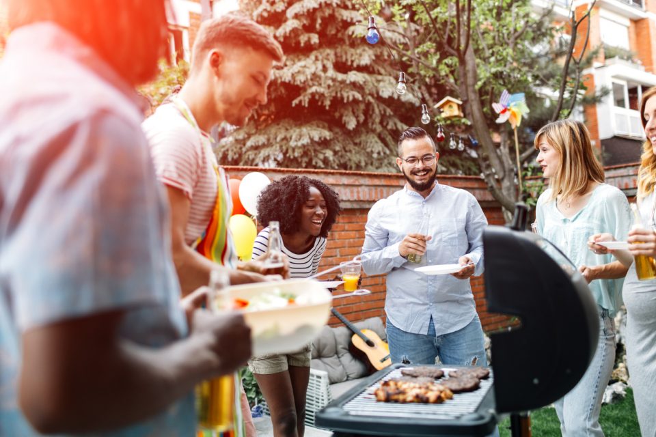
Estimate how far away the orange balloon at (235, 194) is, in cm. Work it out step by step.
Edges: (235, 178), (238, 214)
Actual span ≈ 30.6 cm
Span in pixels = sqrt((238 - 235)^2 + (214 - 178)^2) = 36 px
Focal length ≈ 530 px
Depth = focal length * actual span / span in pixels = 530 * 30.6 / 36 = 450.5 cm
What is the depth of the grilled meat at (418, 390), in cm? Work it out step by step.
Edges: (374, 389), (453, 394)
Actual span ≈ 26.8 cm
Span in pixels = sqrt((453 - 374)^2 + (394 - 389)^2) = 79 px
Depth = focal length * actual span / span in pixels = 530 * 26.8 / 79 = 179.8 cm
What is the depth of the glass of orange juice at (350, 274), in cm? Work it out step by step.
Edges: (350, 260), (350, 292)
Actual span ≈ 20.0 cm
Span in pixels = 292 - 260 = 32 px
Depth = focal length * actual span / span in pixels = 530 * 20.0 / 32 = 331.2 cm
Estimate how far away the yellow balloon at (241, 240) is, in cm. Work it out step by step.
Edges: (238, 214), (249, 260)
Actual span ≈ 35.4 cm
Span in pixels = sqrt((249 - 238)^2 + (260 - 214)^2) = 47 px
Depth = focal length * actual span / span in pixels = 530 * 35.4 / 47 = 399.2 cm
